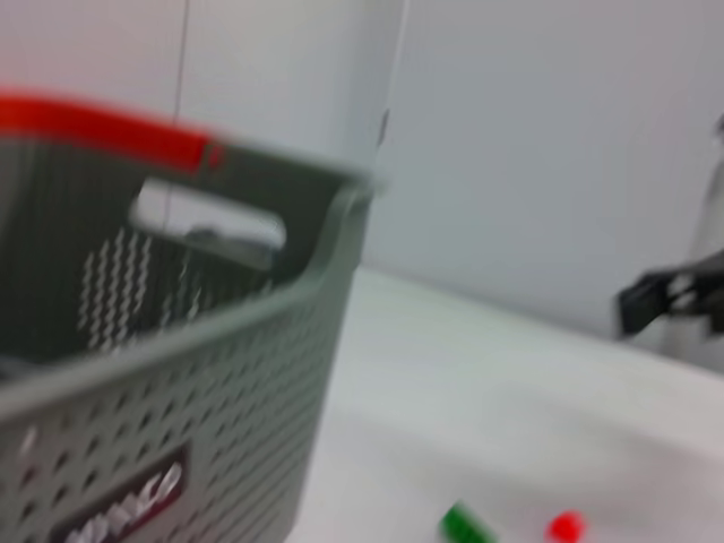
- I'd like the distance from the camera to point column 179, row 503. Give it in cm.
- I'd say 24.7 centimetres.
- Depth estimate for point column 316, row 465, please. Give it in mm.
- Estimated at 459 millimetres.
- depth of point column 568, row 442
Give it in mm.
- Estimated at 556 millimetres.
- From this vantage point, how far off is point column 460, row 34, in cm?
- Around 85.1 centimetres.
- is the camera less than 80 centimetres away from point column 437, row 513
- yes
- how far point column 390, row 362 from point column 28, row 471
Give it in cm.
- Around 48.5 centimetres.
